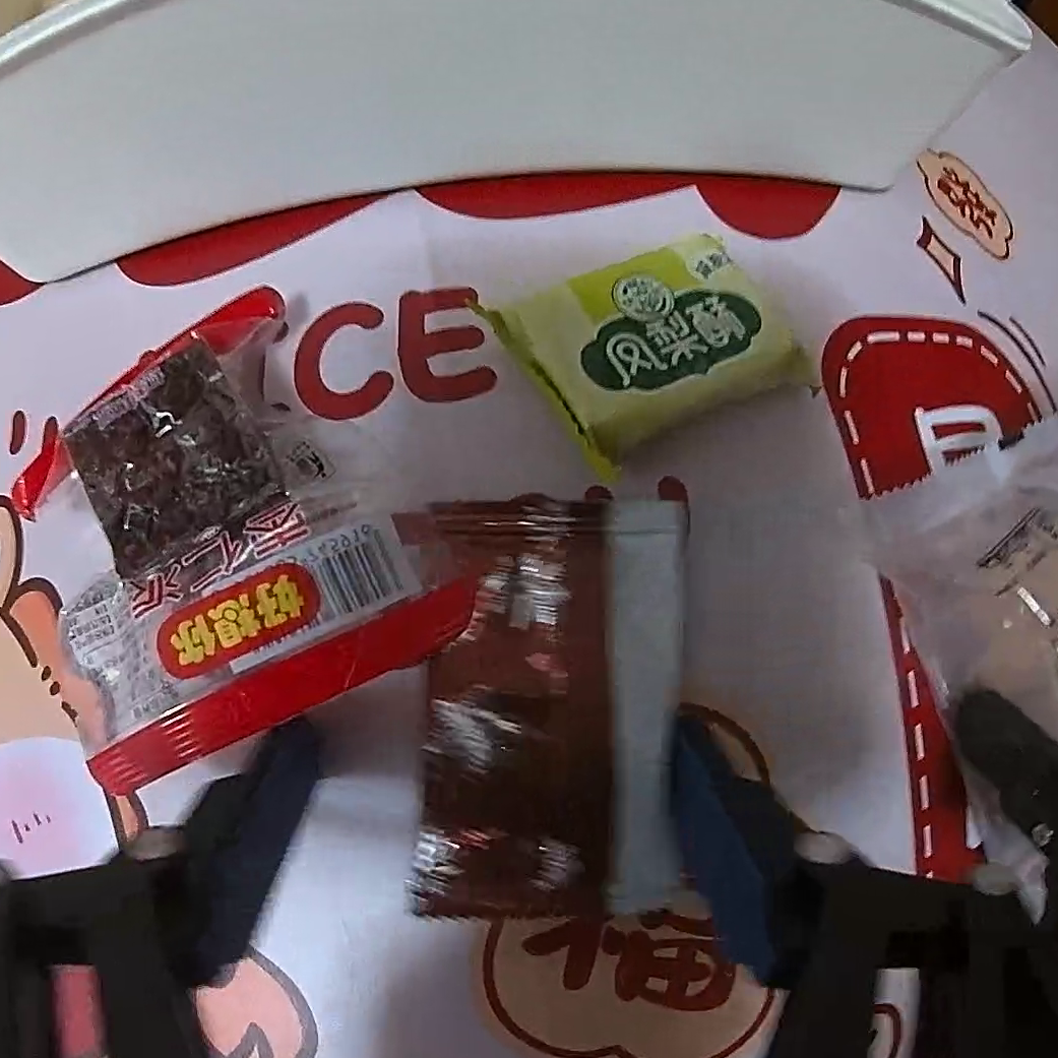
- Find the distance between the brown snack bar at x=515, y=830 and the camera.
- I'd say 11.1 centimetres.
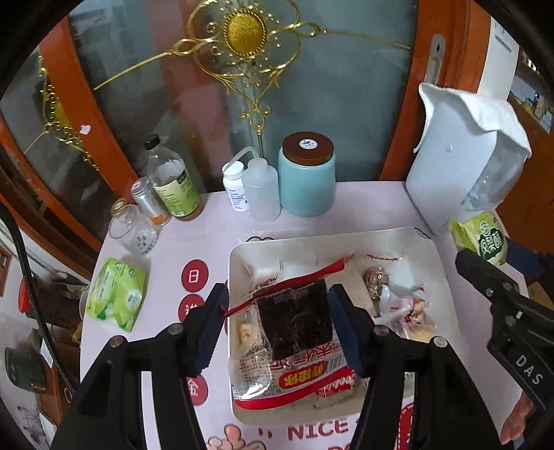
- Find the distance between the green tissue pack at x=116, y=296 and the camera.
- I'd say 30.8 centimetres.
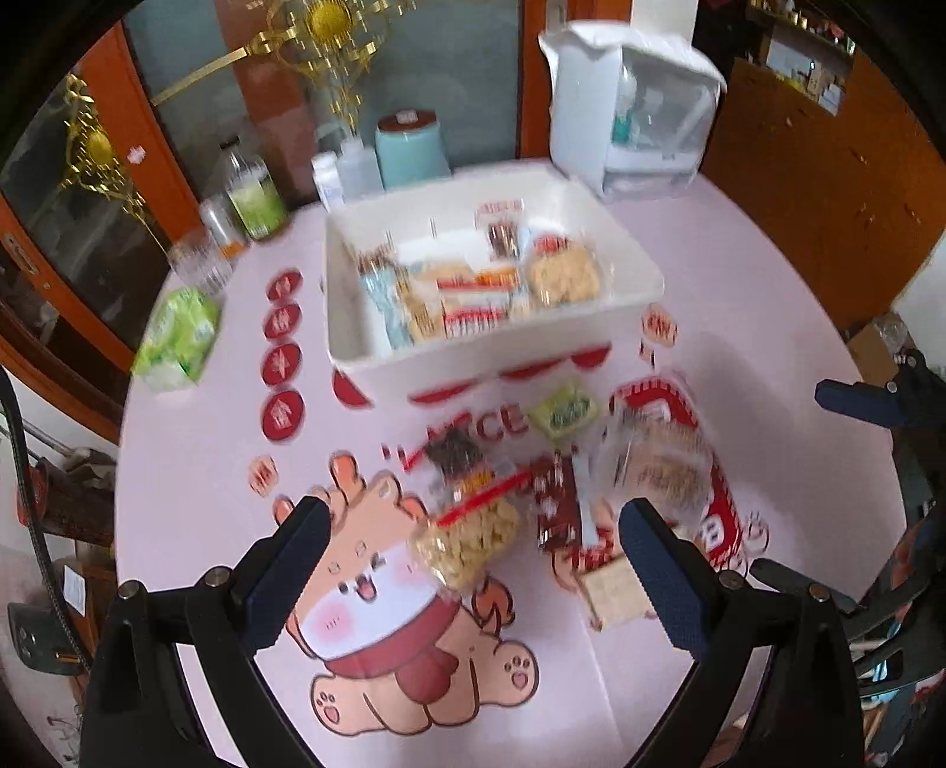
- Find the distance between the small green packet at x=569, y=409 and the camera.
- I'd say 32.6 centimetres.
